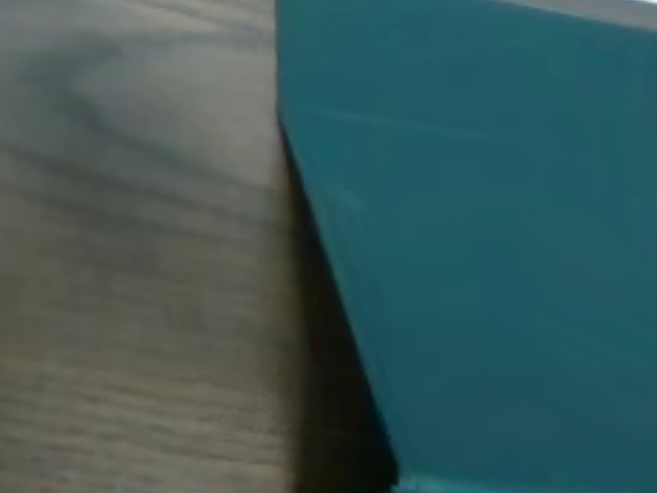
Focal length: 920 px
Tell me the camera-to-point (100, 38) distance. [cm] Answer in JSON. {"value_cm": 35.1}
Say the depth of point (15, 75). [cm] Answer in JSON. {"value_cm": 33.0}
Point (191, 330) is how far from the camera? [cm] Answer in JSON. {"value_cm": 31.5}
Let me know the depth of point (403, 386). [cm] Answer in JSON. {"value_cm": 25.7}
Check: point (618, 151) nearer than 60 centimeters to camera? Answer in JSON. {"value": true}
